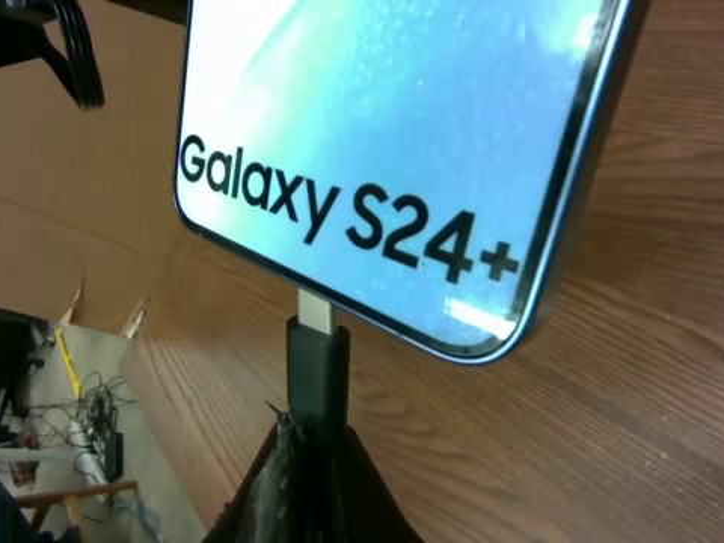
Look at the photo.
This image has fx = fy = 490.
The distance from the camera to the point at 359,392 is 0.479 m.
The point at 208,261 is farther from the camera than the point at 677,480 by 0.414 m.
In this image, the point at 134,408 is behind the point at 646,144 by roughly 1.870 m.
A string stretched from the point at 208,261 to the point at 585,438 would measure 0.554 m.
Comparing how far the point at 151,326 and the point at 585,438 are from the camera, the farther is the point at 151,326.
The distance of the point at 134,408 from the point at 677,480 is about 2.383 m.
